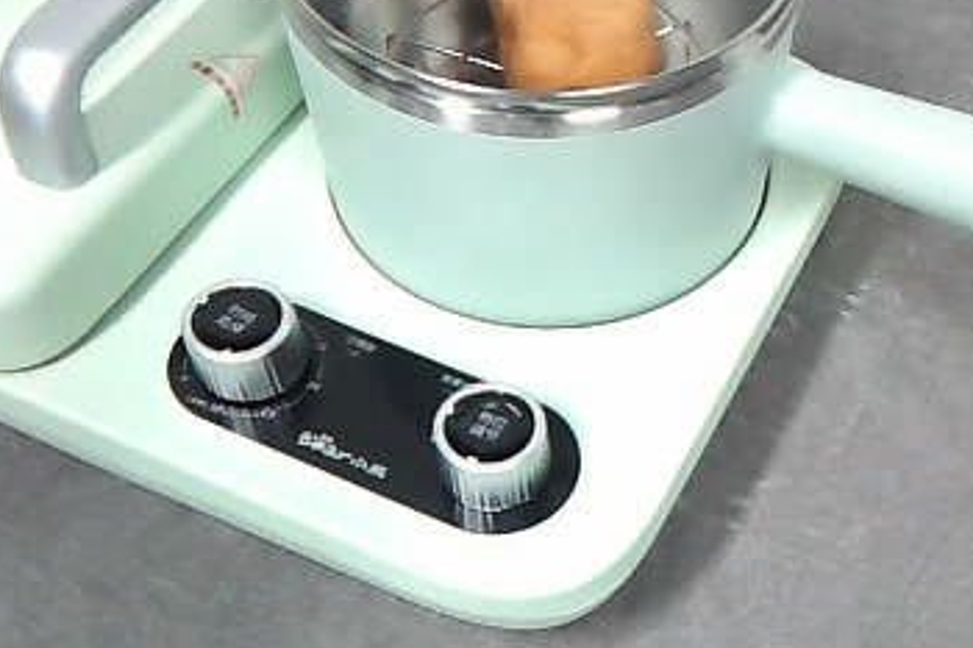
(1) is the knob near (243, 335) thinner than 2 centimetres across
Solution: no
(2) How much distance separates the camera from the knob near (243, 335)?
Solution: 37 centimetres
